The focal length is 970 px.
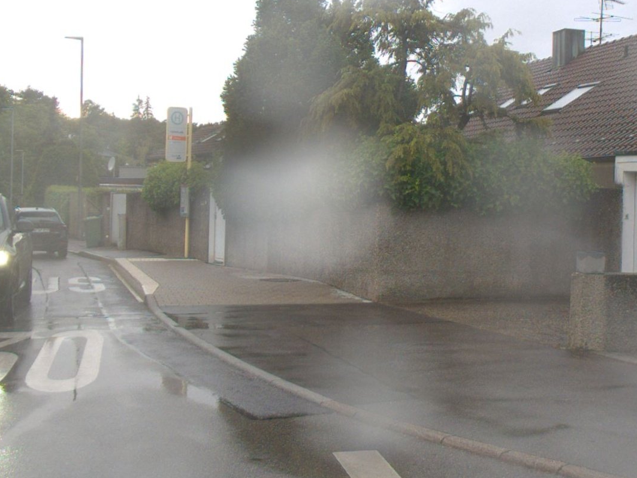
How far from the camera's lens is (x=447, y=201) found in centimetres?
1526

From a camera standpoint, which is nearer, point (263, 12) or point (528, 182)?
point (528, 182)

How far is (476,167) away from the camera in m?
15.0

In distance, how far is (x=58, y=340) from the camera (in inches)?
443

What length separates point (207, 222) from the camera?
2398 centimetres

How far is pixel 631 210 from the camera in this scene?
16354 mm

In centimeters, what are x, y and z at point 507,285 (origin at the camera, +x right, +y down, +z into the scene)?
(309, 74, 1577)

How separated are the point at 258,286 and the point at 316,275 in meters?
1.61

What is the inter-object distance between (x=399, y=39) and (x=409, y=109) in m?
2.58

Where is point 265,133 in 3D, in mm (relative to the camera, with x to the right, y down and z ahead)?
(-976, -1842, 17730)

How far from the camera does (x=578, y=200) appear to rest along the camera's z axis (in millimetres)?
15956

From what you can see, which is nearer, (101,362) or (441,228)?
(101,362)

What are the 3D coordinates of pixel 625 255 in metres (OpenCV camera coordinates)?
(5.25, 0.27, 16.33)

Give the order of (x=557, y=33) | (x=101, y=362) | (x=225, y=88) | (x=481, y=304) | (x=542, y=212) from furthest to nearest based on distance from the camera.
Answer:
(x=557, y=33) → (x=225, y=88) → (x=542, y=212) → (x=481, y=304) → (x=101, y=362)

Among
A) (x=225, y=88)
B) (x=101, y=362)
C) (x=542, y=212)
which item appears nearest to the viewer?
(x=101, y=362)

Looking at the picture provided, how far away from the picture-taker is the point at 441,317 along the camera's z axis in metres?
13.3

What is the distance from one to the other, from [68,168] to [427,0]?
38.3 meters

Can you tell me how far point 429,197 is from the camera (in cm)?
1489

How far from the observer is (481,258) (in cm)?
1559

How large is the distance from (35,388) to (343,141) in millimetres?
8745

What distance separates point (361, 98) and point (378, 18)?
4.67 ft

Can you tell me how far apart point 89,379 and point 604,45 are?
24.8 m

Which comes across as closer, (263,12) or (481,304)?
(481,304)
